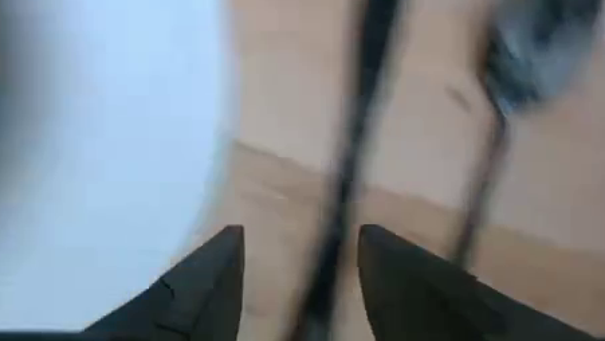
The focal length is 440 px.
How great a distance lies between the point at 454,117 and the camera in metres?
0.20

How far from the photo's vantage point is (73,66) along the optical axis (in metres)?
0.16

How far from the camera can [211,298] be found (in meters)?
0.07

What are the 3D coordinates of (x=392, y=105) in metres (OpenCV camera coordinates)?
(0.038, -0.028, 0.193)

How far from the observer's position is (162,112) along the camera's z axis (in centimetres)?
17.1

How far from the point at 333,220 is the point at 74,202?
10.5 centimetres

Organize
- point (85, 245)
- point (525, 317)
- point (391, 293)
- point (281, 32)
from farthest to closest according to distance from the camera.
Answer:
point (281, 32)
point (85, 245)
point (391, 293)
point (525, 317)

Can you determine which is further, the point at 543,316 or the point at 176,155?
the point at 176,155

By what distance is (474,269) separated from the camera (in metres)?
0.19

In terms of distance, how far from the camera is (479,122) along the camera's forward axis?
0.20m

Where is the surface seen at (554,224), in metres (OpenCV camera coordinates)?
(0.110, 0.024, 0.202)

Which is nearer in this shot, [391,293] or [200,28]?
[391,293]

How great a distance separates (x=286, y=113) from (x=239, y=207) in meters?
0.04

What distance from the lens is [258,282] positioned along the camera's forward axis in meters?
0.18

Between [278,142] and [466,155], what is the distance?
8.3cm

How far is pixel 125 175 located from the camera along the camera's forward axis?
0.17 m

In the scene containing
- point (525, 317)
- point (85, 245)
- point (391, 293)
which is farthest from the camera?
point (85, 245)

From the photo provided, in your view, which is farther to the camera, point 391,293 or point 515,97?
point 515,97

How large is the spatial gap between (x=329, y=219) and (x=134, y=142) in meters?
0.09

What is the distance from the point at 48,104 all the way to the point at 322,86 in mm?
112

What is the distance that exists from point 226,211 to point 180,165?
2.6cm

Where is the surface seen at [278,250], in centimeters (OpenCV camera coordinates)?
(-1.0, 3.3, 17.9)

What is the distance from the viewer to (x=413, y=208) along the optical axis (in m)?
0.19
